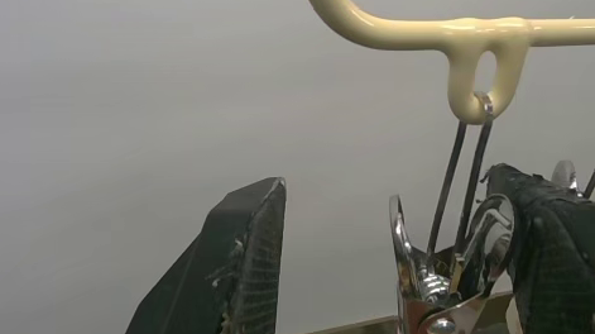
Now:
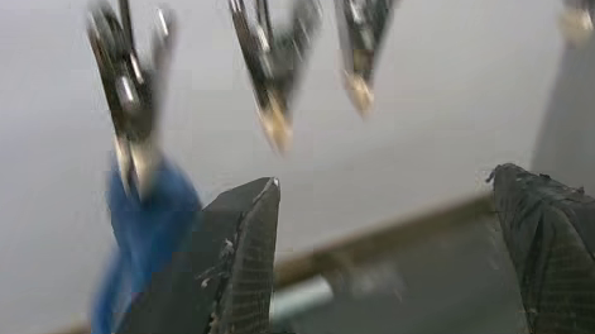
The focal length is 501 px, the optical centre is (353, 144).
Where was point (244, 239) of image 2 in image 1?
on the gripper
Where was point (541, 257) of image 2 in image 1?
on the gripper
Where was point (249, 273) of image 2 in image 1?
on the gripper
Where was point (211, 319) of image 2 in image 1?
on the gripper
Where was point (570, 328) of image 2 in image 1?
on the gripper
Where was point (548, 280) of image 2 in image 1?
on the gripper
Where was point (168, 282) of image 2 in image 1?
on the gripper
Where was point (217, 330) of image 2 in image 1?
on the gripper
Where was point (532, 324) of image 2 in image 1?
on the gripper
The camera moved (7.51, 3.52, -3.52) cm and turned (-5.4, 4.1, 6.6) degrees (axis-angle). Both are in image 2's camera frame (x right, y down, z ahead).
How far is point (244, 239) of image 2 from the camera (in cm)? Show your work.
Match in image 1: it moves with the camera, so can't triangulate
Depth ≈ 7.5 cm
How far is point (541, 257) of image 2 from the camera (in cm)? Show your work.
Match in image 1: it moves with the camera, so can't triangulate
Depth ≈ 8.3 cm
